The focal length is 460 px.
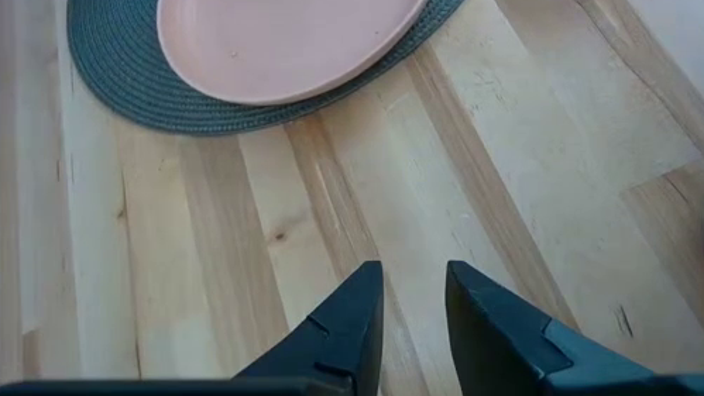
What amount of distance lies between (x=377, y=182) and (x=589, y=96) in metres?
0.115

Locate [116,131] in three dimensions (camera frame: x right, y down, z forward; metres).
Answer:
(-0.161, -0.045, 0.325)

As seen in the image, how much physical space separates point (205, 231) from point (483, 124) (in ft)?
0.556

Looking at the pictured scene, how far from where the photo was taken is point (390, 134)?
25.2cm

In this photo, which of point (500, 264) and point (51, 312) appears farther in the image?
point (51, 312)

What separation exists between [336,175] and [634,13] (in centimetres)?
17.5

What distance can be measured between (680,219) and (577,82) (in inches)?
3.21

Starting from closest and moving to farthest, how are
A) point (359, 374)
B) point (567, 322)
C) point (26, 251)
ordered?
point (359, 374) < point (567, 322) < point (26, 251)

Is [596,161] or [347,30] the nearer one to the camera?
[596,161]

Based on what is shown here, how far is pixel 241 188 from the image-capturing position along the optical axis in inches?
10.83

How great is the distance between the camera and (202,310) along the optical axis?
260 mm

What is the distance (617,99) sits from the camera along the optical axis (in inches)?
8.45

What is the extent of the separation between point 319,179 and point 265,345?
0.307 ft

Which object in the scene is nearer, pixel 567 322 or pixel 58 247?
pixel 567 322

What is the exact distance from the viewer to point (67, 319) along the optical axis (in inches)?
11.47

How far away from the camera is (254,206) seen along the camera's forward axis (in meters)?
0.268

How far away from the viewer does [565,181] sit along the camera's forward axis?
8.35 inches

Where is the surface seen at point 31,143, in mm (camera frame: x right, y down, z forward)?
(-236, -40, 352)

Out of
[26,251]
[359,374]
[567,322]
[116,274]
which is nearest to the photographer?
[359,374]

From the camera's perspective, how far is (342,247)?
242mm

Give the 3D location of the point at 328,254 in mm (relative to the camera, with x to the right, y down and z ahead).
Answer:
(-12, 30, 243)

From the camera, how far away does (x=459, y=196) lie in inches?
8.98

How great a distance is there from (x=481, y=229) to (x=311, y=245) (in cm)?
9.1
